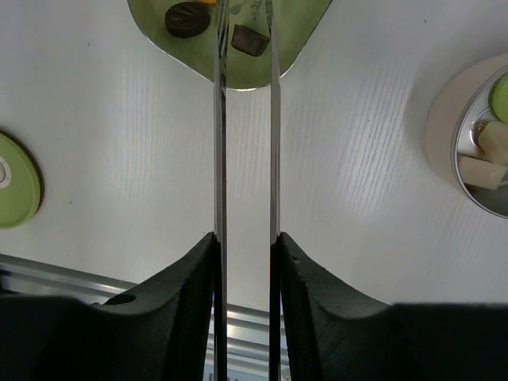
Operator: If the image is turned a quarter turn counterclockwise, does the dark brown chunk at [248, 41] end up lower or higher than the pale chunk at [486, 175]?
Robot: Lower
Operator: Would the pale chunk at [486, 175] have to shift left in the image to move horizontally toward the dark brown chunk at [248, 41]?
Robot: Yes
